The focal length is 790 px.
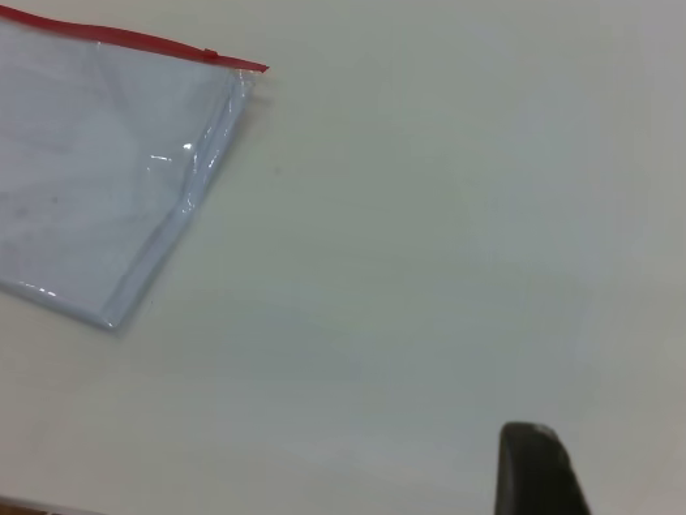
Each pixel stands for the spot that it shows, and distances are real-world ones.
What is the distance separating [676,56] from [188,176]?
1.323ft

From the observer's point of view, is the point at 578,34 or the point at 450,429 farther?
the point at 578,34

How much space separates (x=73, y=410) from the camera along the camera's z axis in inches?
19.66

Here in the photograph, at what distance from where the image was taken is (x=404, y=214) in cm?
57.3

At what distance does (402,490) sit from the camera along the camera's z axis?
47.5 cm

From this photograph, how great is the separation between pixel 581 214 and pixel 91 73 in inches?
15.55

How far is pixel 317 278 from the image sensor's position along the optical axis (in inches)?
21.59

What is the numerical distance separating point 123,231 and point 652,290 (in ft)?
1.21

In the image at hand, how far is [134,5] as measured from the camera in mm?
680

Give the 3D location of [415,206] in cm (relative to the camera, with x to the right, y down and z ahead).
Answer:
(5.3, -3.7, 57.6)

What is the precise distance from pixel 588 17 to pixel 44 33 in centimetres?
45.3

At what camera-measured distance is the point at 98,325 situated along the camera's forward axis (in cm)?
53.1

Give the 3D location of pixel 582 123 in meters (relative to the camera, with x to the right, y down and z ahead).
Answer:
(0.184, -0.104, 0.615)

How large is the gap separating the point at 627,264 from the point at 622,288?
20mm

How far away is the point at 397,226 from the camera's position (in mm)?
569

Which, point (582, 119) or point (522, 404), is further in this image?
point (582, 119)

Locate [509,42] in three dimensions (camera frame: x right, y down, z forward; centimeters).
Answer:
(13.7, -17.8, 65.9)

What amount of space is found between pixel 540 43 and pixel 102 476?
0.47 m

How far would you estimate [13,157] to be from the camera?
59.6 centimetres

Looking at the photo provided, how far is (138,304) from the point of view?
538mm

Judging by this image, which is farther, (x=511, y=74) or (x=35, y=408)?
(x=511, y=74)
